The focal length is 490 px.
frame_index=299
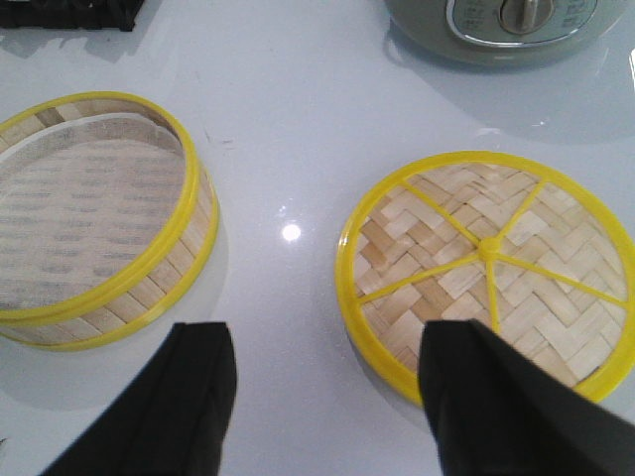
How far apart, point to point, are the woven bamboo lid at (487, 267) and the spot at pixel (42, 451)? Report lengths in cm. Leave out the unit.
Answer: 34.3
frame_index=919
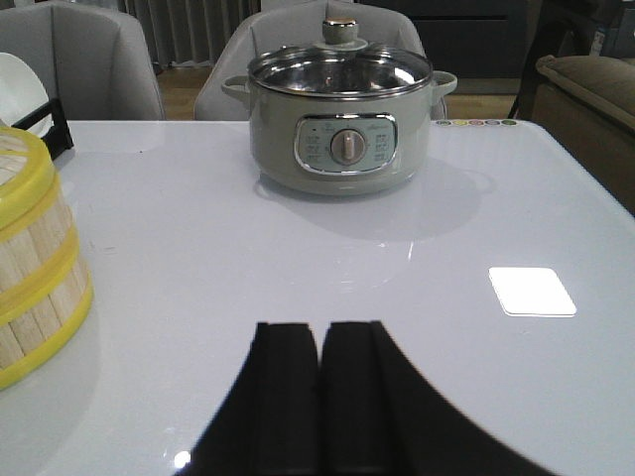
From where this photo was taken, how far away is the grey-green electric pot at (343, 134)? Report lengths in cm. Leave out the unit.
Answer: 55.2
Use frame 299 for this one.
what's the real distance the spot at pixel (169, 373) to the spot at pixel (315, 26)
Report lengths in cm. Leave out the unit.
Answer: 54.0
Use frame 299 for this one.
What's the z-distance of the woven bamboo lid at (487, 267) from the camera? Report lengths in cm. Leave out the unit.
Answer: 34.4
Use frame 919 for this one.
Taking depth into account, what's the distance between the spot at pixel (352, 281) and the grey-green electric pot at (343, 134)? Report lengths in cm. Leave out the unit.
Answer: 17.2
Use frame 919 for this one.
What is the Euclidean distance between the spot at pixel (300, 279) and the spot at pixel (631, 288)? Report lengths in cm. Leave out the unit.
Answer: 32.5
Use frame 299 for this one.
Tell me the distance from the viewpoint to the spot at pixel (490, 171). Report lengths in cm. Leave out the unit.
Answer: 40.4
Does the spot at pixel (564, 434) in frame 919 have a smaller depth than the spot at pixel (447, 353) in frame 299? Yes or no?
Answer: no
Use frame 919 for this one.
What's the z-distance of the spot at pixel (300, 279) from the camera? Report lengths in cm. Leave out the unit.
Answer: 49.1
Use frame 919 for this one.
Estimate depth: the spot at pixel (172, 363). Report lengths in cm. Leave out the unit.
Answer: 40.3
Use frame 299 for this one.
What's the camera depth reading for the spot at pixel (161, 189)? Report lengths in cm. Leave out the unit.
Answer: 41.9
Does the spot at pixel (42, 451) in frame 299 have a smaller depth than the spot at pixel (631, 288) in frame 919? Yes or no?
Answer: yes
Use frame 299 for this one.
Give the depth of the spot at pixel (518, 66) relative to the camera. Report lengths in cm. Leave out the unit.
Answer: 49.4
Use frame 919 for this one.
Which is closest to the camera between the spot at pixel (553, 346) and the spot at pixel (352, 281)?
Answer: spot at pixel (553, 346)
